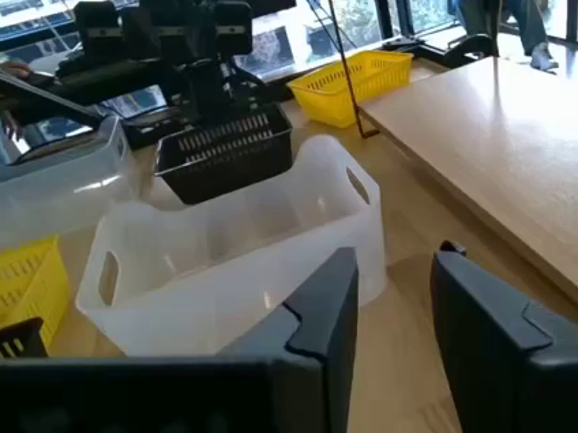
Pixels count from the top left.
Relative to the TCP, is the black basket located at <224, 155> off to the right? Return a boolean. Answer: False
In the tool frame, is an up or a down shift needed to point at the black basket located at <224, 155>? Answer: Down
